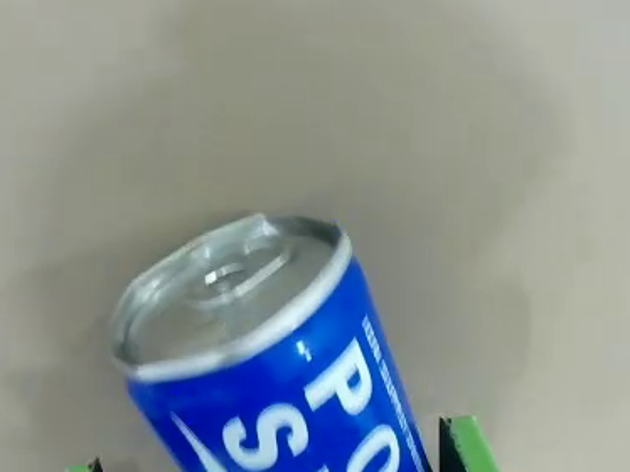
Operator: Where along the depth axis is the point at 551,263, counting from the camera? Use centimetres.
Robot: About 16.8 cm.
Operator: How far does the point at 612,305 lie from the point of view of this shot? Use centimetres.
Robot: The camera is 18.3 cm from the point at 612,305.
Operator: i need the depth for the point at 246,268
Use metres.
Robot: I'd say 0.127 m.
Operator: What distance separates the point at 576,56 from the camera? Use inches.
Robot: 5.9 in from the camera.
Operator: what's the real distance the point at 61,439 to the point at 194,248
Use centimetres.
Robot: Roughly 6.2 cm.
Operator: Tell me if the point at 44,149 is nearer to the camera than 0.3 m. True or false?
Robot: True.
